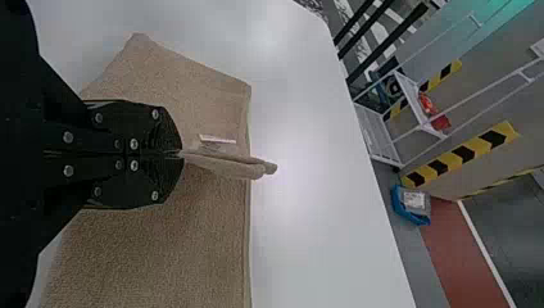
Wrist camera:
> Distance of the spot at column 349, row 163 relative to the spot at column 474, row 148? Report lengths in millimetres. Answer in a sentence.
The spot at column 474, row 148 and the spot at column 349, row 163 sit about 1815 mm from each other.
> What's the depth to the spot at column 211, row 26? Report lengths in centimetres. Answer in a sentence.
Along the camera's viewing axis, the spot at column 211, row 26 is 48.6 cm out.
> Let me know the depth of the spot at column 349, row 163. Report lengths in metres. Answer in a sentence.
The z-distance from the camera to the spot at column 349, row 163 is 0.497 m.
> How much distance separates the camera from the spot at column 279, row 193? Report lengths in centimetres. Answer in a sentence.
The estimated depth of the spot at column 279, row 193 from the camera is 37.0 cm.
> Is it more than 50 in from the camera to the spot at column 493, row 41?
Yes.
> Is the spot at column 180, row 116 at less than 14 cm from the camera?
No.
